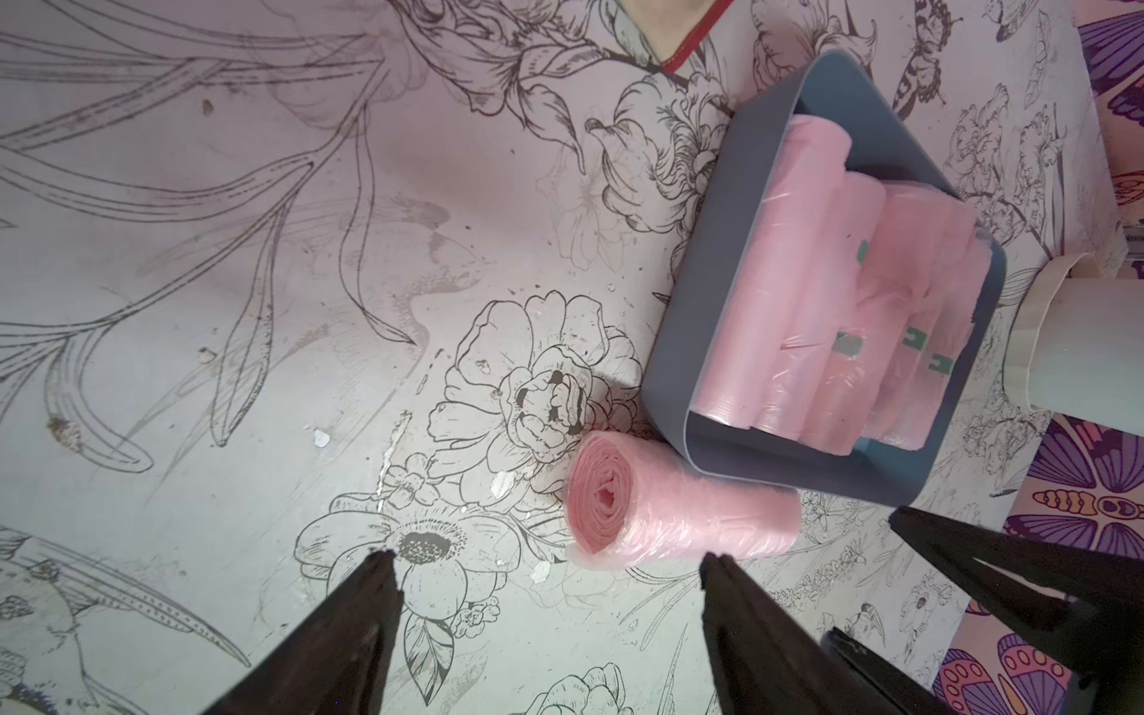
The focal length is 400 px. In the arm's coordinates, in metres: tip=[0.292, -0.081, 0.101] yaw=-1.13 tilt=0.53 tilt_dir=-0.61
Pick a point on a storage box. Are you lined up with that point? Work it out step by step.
Storage box: at (693, 347)
Spot straight below the gripper: (459, 432)
Offset right in the picture ~ 0.099 m
Offset up in the picture ~ 0.033 m
Picture right, in the arm's axes = (cos(yaw), sin(yaw)) = (cos(-1.13), sin(-1.13)) = (0.427, -0.904)
Picture up, in the arm's axes = (-sin(yaw), cos(yaw)) = (0.904, 0.427)
Move = offset right * picture right + offset up * picture up = 0.099 * (0.427, -0.904) + 0.033 * (0.904, 0.427) = (0.072, -0.075) m
Goal = tip + move = (0.292, -0.081) + (0.072, -0.075) = (0.364, -0.156) m
Distance to move = sqrt(0.072**2 + (-0.075)**2) = 0.104 m
Lined up (within 0.02 m)? 0.104 >= 0.02, so no
